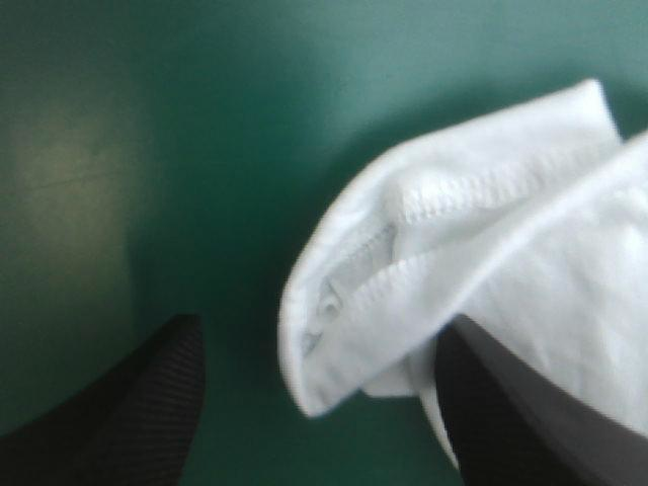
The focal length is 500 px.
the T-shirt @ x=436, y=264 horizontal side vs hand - Right
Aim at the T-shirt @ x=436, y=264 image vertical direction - Up
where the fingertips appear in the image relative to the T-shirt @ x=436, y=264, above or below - Below
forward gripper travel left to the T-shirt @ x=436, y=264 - 0.7 cm
